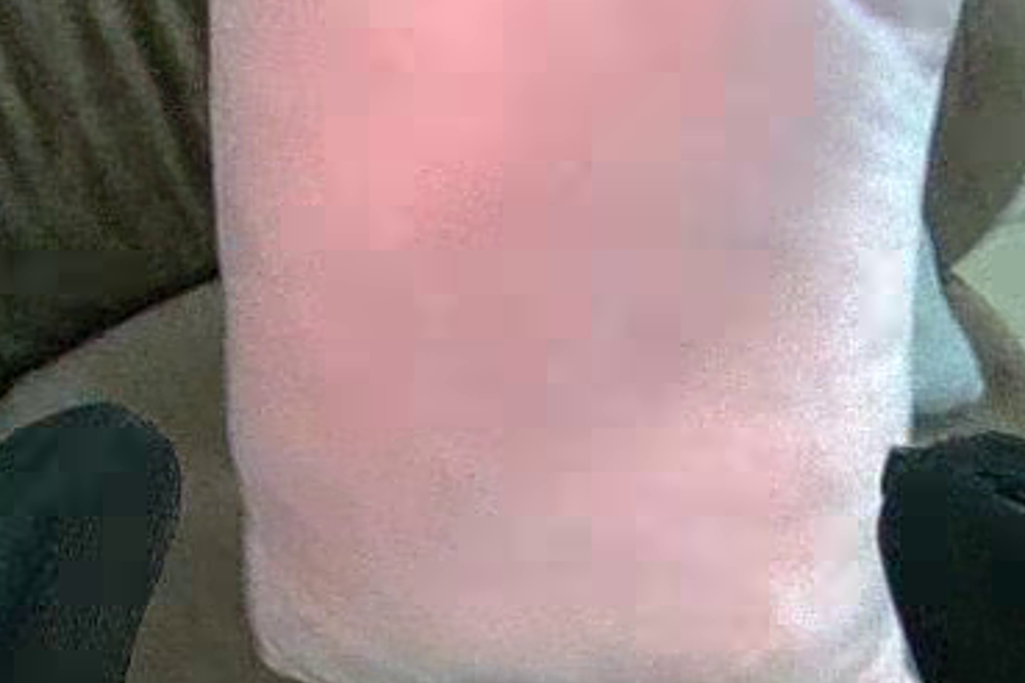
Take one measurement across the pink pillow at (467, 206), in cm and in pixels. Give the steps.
Actual size: about 24.0 cm
Endpoints: (218, 187), (913, 240)
Size in the image = sqrt((913 - 218)^2 + (240 - 187)^2) = 697 px
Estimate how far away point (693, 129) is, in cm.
33.9
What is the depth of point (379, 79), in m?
0.354
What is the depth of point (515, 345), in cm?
37.6
